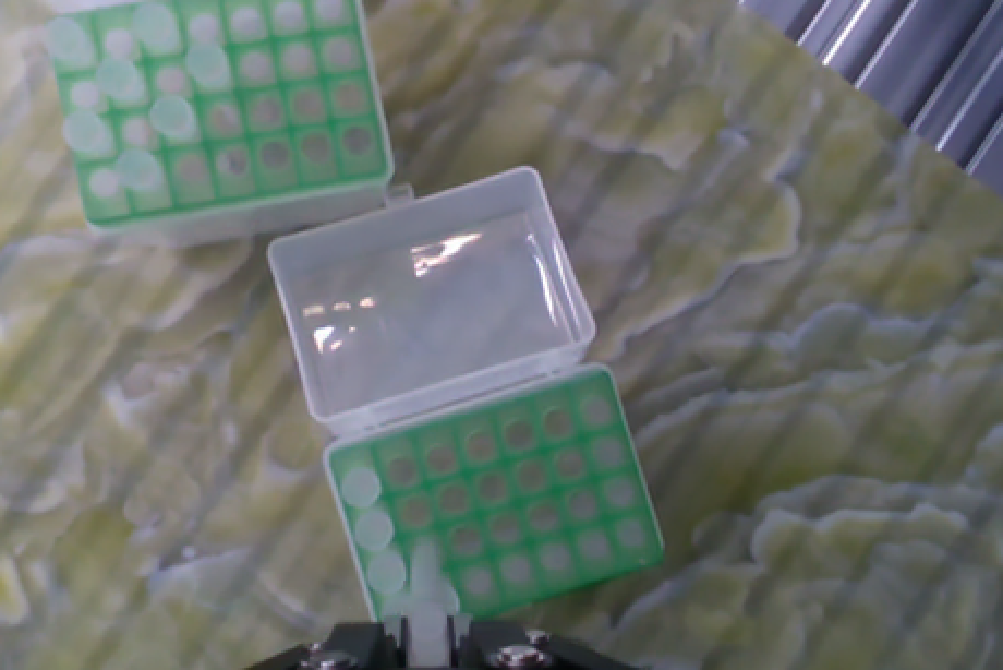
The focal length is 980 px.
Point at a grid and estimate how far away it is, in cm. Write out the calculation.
Location: (216, 84)
Edges: (65, 127), (372, 73)
Span in pixels = √((372 − 65)² + (127 − 73)²) = 312 px
True span ≈ 12.0 cm
Depth = focal length × true span / span in pixels = 980 × 12.0 / 312 = 37.7 cm
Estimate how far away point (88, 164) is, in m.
0.382
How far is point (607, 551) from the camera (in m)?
0.403
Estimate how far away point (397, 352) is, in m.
0.527
